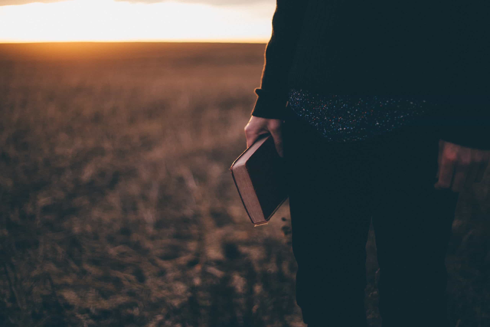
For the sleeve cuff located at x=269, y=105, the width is 70 mm.
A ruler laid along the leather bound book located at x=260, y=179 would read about 190 mm.
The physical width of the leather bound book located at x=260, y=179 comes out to 114 mm.
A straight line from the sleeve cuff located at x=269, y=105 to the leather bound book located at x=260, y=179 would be 165 mm long.
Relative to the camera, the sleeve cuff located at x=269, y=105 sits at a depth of 762 mm.
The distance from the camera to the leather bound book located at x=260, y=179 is 756 mm.
